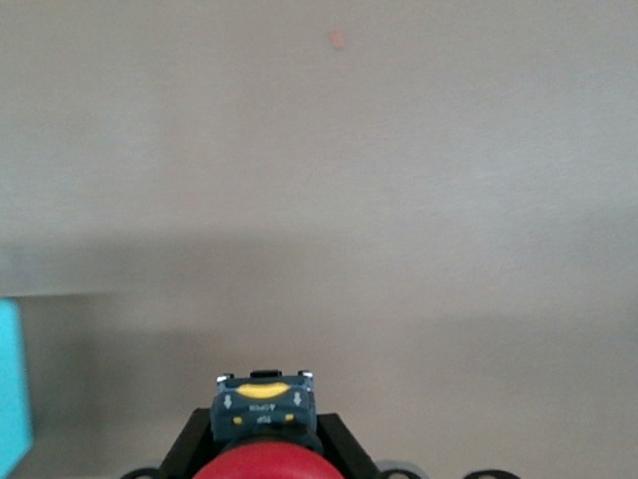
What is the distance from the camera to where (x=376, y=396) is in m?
0.30

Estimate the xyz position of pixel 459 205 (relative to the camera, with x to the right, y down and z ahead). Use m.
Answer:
(0.081, -0.019, 0.297)

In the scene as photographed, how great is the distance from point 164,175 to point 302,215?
82 mm

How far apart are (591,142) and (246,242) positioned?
0.20 m

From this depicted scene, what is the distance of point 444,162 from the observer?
296 millimetres

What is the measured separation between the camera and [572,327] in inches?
11.94

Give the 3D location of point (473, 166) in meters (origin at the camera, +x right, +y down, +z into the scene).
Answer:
(0.088, -0.042, 0.296)

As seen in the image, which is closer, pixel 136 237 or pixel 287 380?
pixel 287 380

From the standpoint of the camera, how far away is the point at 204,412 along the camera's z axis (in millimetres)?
157

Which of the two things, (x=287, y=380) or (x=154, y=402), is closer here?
(x=287, y=380)

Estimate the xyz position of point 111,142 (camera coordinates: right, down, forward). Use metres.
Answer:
(-0.119, -0.056, 0.290)

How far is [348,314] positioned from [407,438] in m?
0.08

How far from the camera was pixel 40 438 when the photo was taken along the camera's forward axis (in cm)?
29.8

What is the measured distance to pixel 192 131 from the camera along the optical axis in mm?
291

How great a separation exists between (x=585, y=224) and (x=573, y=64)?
9.1 centimetres

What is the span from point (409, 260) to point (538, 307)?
0.264ft

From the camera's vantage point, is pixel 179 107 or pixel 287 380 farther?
pixel 179 107

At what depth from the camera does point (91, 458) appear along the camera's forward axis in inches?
11.80

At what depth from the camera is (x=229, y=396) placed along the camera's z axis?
5.37 inches

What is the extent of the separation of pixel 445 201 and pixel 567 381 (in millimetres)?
129

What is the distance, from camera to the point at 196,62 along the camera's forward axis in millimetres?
289
